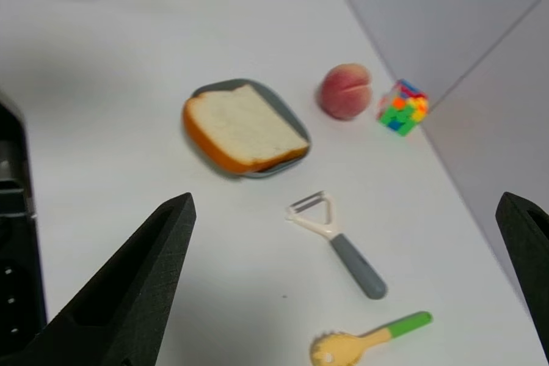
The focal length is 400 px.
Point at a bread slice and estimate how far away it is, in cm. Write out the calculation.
Pixel: (237, 129)
Opposite edges: (202, 93), (274, 165)
Span in the image = √((274 - 202)² + (165 - 93)²) = 102 px
Real span ≈ 11.3 cm
Depth = focal length × real span / span in the image = 400 × 11.3 / 102 = 44.3 cm
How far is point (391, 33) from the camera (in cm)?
75.3
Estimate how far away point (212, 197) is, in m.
0.427
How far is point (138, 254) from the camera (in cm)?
9.7
